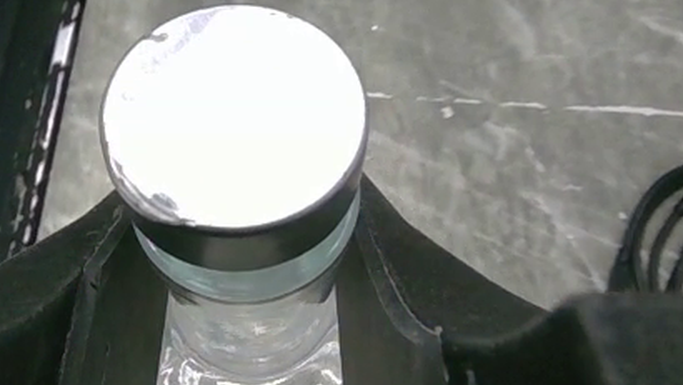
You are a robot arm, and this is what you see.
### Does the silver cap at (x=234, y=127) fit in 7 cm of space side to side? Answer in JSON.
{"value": true}

